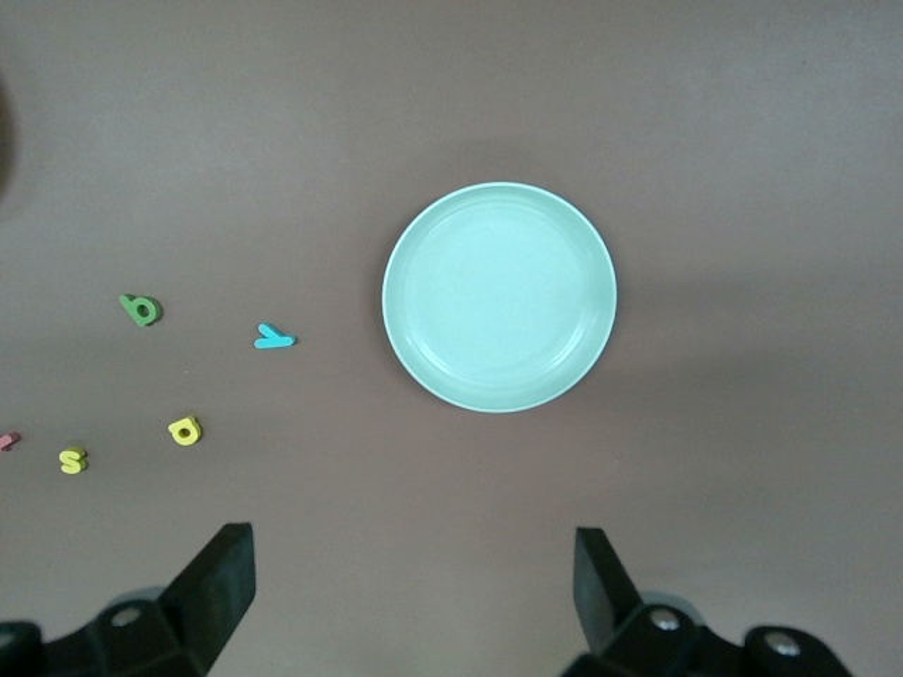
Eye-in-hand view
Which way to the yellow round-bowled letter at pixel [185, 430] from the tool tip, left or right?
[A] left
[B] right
[A] left
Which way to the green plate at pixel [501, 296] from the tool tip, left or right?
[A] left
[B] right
[B] right
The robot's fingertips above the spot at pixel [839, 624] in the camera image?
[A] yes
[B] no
[A] yes
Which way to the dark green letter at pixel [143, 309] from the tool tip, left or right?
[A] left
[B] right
[A] left
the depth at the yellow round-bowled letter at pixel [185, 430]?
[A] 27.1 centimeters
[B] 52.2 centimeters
[B] 52.2 centimeters
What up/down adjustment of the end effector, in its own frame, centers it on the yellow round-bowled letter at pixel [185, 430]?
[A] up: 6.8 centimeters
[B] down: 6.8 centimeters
[B] down: 6.8 centimeters
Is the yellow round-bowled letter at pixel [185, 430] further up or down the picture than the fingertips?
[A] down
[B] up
[B] up
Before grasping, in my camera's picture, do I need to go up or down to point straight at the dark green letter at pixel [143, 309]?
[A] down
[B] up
[B] up
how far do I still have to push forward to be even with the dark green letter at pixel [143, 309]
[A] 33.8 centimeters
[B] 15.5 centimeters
[A] 33.8 centimeters
